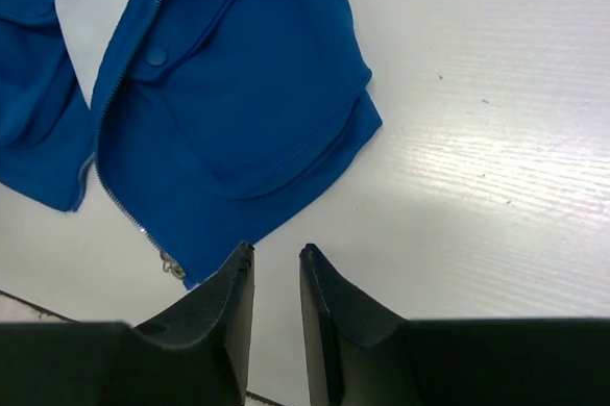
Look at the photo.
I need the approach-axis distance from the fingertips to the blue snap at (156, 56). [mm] 155 mm
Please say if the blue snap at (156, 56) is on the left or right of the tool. Left
